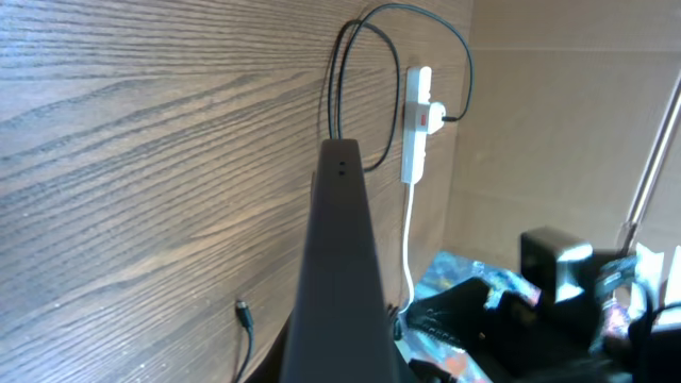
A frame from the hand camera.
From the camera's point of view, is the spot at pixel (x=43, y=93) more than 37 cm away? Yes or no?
no

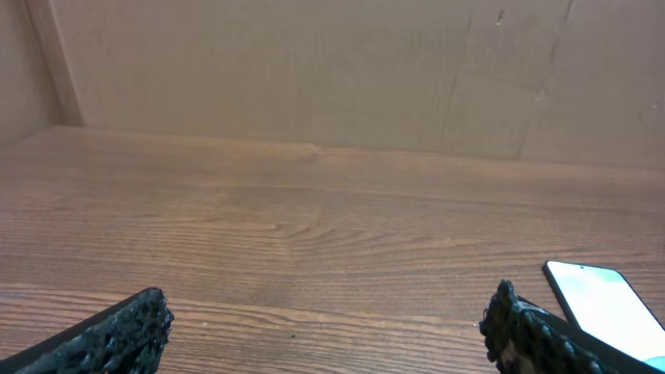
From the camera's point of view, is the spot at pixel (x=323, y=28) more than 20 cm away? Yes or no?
yes

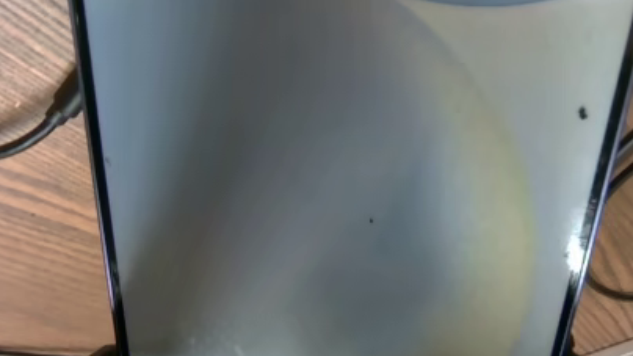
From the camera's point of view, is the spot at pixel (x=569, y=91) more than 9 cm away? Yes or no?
no

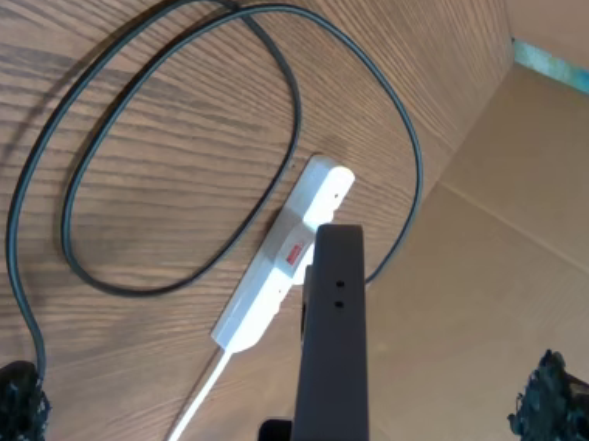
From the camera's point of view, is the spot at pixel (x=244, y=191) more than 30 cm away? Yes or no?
yes

